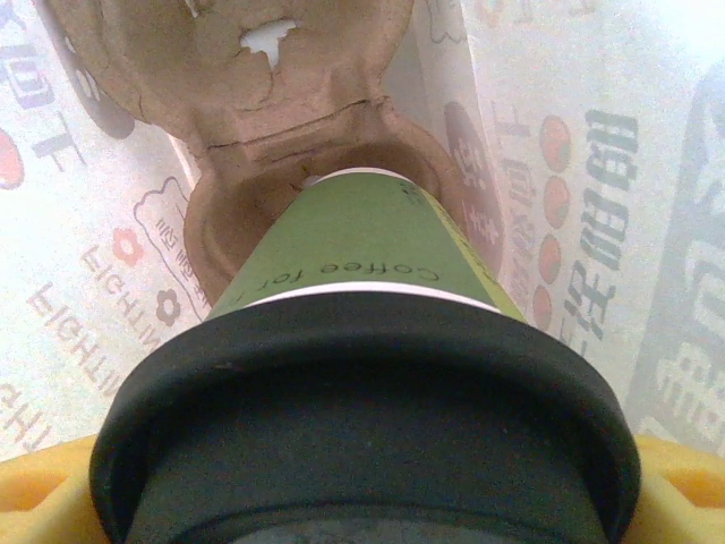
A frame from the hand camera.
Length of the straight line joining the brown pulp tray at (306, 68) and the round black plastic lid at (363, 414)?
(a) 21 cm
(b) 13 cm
(b) 13 cm
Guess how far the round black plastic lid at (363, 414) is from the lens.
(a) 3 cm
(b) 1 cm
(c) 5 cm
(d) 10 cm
(c) 5 cm
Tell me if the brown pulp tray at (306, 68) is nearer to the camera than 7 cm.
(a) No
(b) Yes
(a) No
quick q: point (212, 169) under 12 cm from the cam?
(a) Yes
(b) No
(b) No
